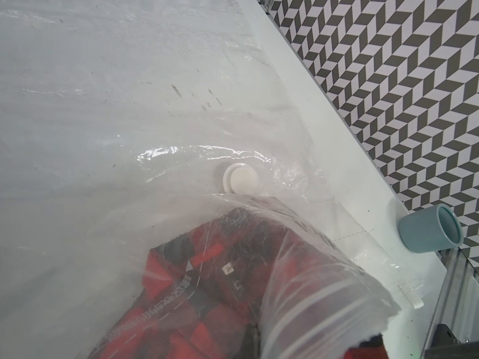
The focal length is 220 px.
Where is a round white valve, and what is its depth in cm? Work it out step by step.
Location: (240, 178)
Edge pixels: (222, 178), (259, 179)
Apparent span = √((259 - 222)² + (179 - 178)²) = 37 px
Real span ≈ 5.5 cm
Distance from the camera = focal length × real span / apparent span = 220 × 5.5 / 37 = 32.7 cm
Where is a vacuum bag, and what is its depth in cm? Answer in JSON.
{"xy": [87, 132], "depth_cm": 24.8}
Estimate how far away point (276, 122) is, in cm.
39.9
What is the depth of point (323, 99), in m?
0.49
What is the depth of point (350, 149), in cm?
46.6
